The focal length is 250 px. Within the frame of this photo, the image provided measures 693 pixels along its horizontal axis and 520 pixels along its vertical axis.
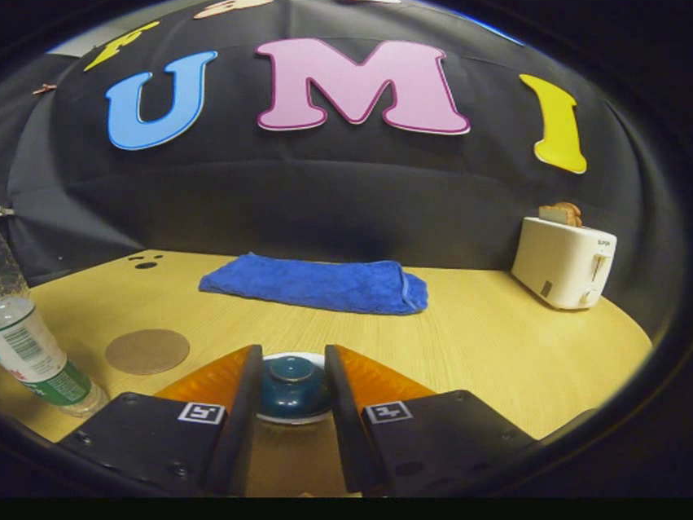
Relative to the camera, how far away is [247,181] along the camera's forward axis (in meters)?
0.42

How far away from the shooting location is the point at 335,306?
0.33m

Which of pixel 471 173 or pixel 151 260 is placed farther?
pixel 151 260

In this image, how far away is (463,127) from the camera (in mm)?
346

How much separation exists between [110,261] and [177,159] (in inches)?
17.17

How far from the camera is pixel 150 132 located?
32.3 cm

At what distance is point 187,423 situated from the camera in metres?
0.05

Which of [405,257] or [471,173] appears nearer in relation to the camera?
[471,173]

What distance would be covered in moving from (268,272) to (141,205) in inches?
16.06

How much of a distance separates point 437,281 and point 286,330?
11.70 inches

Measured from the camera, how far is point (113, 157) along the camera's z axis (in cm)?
34.9

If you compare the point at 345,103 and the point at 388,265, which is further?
the point at 388,265

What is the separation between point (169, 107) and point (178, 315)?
477 mm

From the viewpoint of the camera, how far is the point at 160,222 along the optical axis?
1.514 feet

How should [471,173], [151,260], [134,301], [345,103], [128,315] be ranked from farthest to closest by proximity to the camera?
[151,260] → [471,173] → [345,103] → [134,301] → [128,315]

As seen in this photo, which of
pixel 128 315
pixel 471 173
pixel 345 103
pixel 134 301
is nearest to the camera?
pixel 128 315

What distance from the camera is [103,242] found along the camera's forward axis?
0.43m

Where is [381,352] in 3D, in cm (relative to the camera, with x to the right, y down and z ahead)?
(4.2, 11.1, 24.6)

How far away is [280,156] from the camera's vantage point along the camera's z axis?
39.4 centimetres

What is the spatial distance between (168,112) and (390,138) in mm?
449

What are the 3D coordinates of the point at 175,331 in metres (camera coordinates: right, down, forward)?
(-0.199, 0.098, 0.229)

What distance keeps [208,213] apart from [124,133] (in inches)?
14.19

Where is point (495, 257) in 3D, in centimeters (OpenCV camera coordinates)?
(35.4, -0.9, 48.2)
